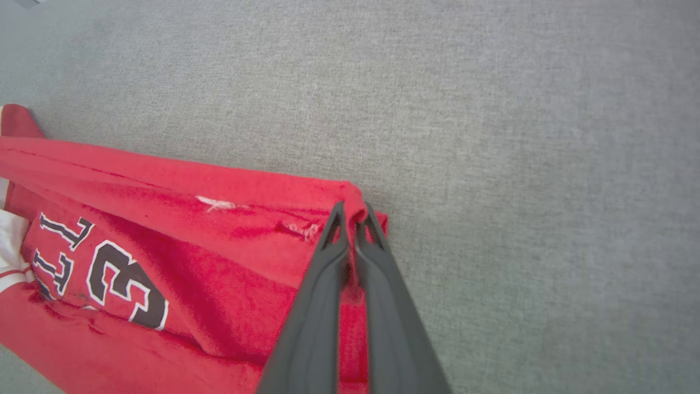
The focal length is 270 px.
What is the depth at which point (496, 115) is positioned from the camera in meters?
0.150

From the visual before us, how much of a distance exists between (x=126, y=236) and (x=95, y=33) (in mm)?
267

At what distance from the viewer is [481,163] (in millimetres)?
144

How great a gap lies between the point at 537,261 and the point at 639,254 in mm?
46

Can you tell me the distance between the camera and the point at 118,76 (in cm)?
24.2

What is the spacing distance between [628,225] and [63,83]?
0.476m

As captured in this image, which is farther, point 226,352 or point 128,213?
point 128,213

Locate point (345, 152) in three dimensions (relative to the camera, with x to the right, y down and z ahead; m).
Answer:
(-0.001, -0.025, 0.163)

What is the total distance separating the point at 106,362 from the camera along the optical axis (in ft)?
0.551

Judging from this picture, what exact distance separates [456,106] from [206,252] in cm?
18.1

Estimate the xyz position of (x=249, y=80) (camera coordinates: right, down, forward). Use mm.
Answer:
(-74, -84, 198)

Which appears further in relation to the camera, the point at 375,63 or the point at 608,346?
the point at 375,63

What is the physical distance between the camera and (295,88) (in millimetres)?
186

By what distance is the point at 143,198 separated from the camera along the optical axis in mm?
190

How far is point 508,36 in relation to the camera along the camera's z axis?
0.535 feet

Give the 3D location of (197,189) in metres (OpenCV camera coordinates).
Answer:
(-0.098, -0.003, 0.174)

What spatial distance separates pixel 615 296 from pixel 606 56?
0.133m

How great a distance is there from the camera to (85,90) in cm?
25.0

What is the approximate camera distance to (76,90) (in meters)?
0.255

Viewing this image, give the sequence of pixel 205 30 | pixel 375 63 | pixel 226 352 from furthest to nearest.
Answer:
pixel 205 30 > pixel 375 63 > pixel 226 352

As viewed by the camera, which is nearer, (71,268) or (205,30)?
(71,268)

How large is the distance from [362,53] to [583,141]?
141 millimetres

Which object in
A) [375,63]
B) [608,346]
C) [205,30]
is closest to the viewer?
[608,346]
